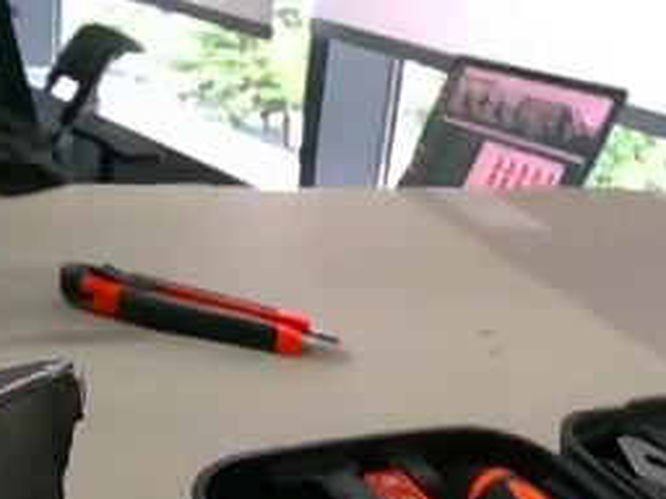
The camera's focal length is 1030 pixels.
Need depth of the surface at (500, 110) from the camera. It's about 121.3 cm away.
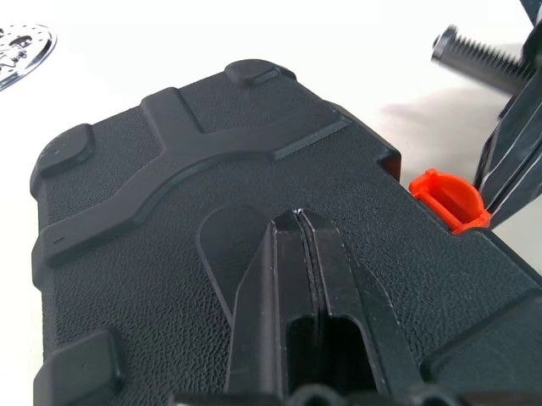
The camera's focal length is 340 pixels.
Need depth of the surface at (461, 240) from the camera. It's about 9.6 cm away.
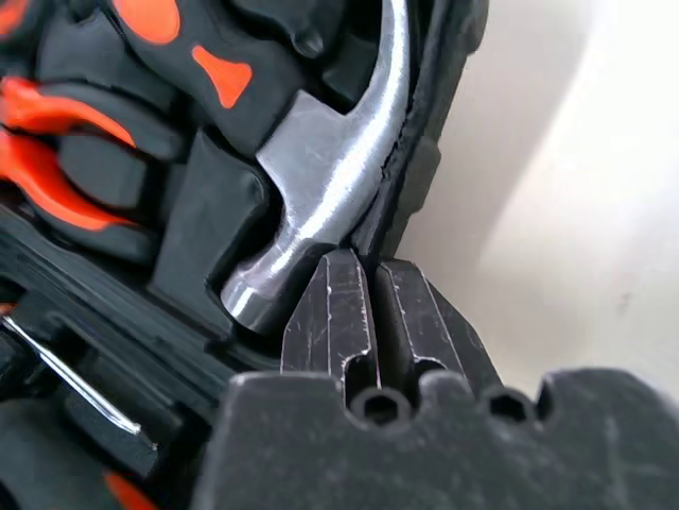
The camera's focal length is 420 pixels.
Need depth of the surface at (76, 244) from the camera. It's about 14.6 cm away.
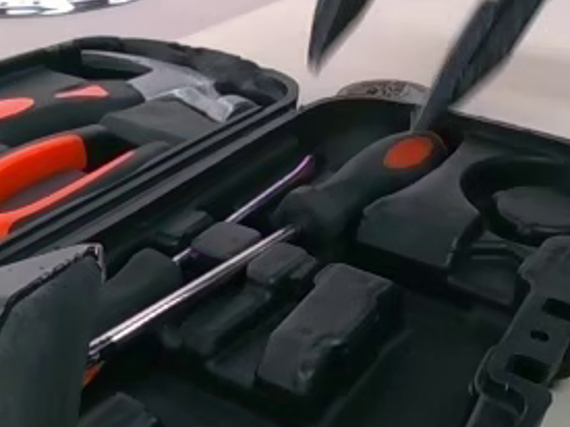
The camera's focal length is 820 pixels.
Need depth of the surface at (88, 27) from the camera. It's about 52.9 cm away.
